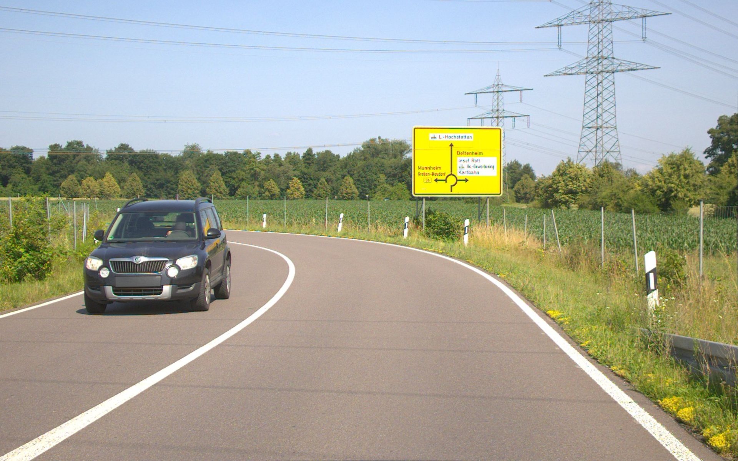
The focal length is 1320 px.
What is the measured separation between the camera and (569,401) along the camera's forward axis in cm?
1029

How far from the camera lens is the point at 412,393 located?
10702mm

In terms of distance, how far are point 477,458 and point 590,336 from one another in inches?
270

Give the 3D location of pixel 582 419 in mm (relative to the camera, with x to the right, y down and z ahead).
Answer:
(1534, 1366, 9345)

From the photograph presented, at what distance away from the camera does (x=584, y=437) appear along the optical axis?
855 centimetres

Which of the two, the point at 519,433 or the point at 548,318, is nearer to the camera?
the point at 519,433

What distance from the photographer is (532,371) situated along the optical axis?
1197cm

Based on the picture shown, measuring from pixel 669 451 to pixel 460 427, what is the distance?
1510mm

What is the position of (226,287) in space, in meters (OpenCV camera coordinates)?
(-2.16, 0.95, 20.27)

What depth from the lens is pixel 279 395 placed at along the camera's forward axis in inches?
417

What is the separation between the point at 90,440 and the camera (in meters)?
8.64

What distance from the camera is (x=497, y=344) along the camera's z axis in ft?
47.2

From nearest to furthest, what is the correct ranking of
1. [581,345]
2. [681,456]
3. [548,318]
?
[681,456] → [581,345] → [548,318]

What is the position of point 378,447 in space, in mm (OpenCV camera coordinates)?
(72, 1369, 8184)

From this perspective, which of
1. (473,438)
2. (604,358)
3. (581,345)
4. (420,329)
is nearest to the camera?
(473,438)

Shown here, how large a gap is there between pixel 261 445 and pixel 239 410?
1.59 metres

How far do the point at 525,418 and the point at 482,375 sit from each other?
2.29 m

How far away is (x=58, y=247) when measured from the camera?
98.4 feet

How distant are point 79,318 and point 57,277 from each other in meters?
9.85

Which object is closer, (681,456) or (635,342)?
(681,456)

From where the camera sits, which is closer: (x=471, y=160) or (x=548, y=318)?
(x=548, y=318)

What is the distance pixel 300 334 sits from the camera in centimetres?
1538

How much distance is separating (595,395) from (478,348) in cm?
349
